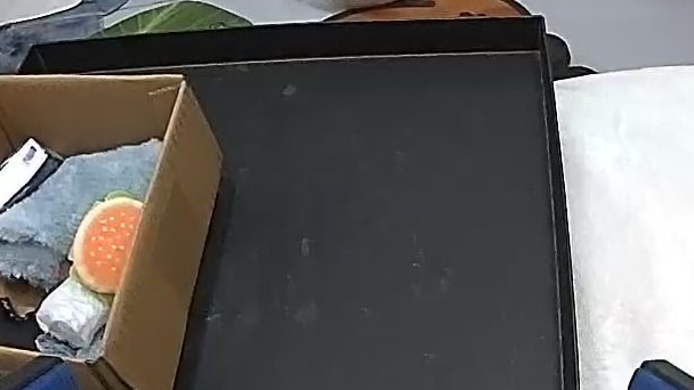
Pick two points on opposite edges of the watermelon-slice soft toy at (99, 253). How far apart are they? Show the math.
Actual size: about 5.5 cm
Endpoints: (89, 287), (118, 196)
Size in the image = sqrt((118 - 89)^2 + (287 - 196)^2) = 96 px
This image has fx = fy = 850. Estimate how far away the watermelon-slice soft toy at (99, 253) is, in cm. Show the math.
Depth = focal length * actual size / size in the image = 850 * 5.5 / 96 = 48.7 cm
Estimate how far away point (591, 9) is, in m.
1.423
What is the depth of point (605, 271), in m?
0.489
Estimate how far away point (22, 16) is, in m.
1.536
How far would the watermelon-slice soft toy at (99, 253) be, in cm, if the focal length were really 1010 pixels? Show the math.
Depth = focal length * actual size / size in the image = 1010 * 5.5 / 96 = 57.9 cm
